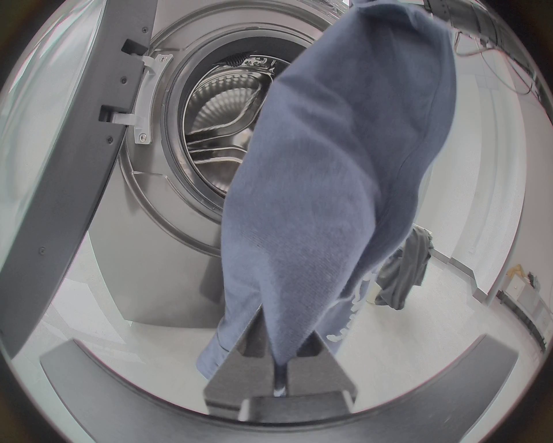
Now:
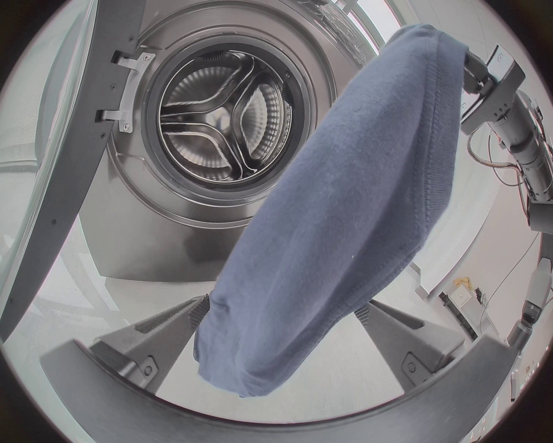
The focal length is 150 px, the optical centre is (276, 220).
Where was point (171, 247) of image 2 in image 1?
[208, 287]
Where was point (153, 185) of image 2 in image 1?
[181, 209]
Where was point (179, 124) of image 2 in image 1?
[206, 150]
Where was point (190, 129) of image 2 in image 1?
[218, 155]
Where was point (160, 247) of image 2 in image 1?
[194, 287]
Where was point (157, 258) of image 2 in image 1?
[191, 301]
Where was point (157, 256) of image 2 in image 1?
[191, 298]
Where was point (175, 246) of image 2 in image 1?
[213, 285]
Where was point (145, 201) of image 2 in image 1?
[172, 230]
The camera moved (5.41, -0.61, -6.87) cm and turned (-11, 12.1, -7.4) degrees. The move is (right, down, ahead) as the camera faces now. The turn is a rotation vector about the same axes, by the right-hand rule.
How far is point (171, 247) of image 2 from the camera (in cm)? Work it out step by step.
In image 1: (208, 287)
Lens distortion: too large to triangulate
Depth: about 30.6 cm
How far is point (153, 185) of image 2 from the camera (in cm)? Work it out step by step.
In image 1: (181, 209)
Lens distortion: too large to triangulate
Depth: about 22.6 cm
